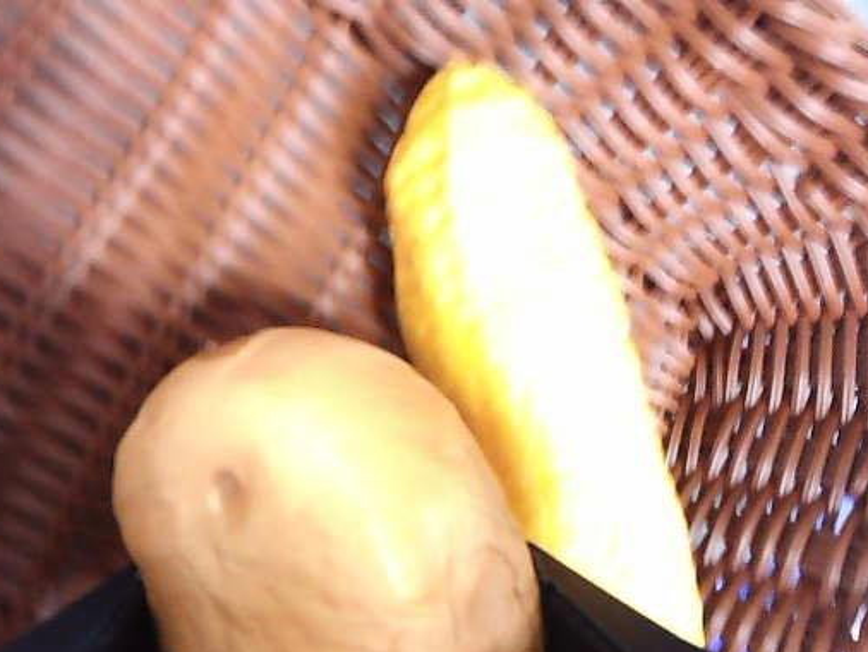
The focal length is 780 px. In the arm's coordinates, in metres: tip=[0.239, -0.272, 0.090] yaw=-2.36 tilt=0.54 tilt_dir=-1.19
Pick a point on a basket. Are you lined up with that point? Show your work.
Basket: at (9, 258)
Going straight down, the gripper lands at: (345, 570)
Gap right in the picture ~ -0.060 m
Gap up in the picture ~ 0.058 m
Picture right, in the arm's axes = (cos(yaw), sin(yaw)) = (cos(-2.36), sin(-2.36)) = (-0.710, -0.704)
Picture up, in the arm's axes = (-sin(yaw), cos(yaw)) = (0.704, -0.710)
Move = gap right * picture right + gap up * picture up = -0.060 * (-0.710, -0.704) + 0.058 * (0.704, -0.710) = (0.083, 0.001) m
New position = tip + move = (0.239, -0.272) + (0.083, 0.001) = (0.322, -0.271) m
Distance to move = sqrt(0.083**2 + 0.001**2) = 0.083 m
Lined up (within 0.02 m)? 0.083 >= 0.02, so no
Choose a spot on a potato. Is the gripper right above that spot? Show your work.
Potato: at (342, 568)
Going straight down, the gripper lands at: (345, 570)
Gap right in the picture ~ -0.010 m
Gap up in the picture ~ 0.003 m
Picture right, in the arm's axes = (cos(yaw), sin(yaw)) = (cos(-2.36), sin(-2.36)) = (-0.710, -0.704)
Picture up, in the arm's axes = (-sin(yaw), cos(yaw)) = (0.704, -0.710)
Move = gap right * picture right + gap up * picture up = -0.010 * (-0.710, -0.704) + 0.003 * (0.704, -0.710) = (0.009, 0.005) m
New position = tip + move = (0.239, -0.272) + (0.009, 0.005) = (0.248, -0.267) m
Distance to move = sqrt(0.009**2 + 0.005**2) = 0.010 m
Lined up (within 0.02 m)? 0.010 < 0.02, so yes
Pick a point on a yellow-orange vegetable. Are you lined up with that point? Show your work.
Yellow-orange vegetable: at (539, 344)
Going straight down, the gripper lands at: (345, 570)
Gap right in the picture ~ 0.036 m
Gap up in the picture ~ 0.040 m
Picture right, in the arm's axes = (cos(yaw), sin(yaw)) = (cos(-2.36), sin(-2.36)) = (-0.710, -0.704)
Picture up, in the arm's axes = (-sin(yaw), cos(yaw)) = (0.704, -0.710)
Move = gap right * picture right + gap up * picture up = 0.036 * (-0.710, -0.704) + 0.040 * (0.704, -0.710) = (0.003, -0.054) m
New position = tip + move = (0.239, -0.272) + (0.003, -0.054) = (0.242, -0.326) m
Distance to move = sqrt(0.003**2 + (-0.054)**2) = 0.054 m
Lined up (within 0.02 m)? 0.054 >= 0.02, so no
